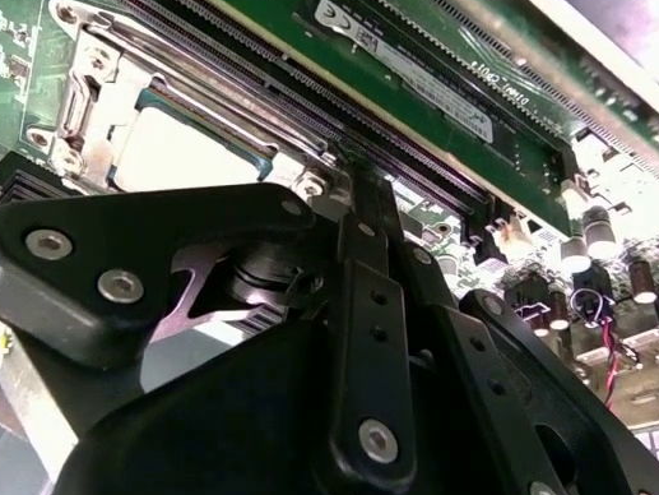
**Find the depth of the cpu seen at (181, 149). Answer in cm.**
15.1 centimeters

**Find the depth of the surface at (330, 181). Answer in cm.**
15.2 centimeters

**Find the depth of the surface at (544, 267). Answer in cm.**
17.2 centimeters

**Find the depth of the surface at (393, 148). Answer in cm.**
14.3 centimeters

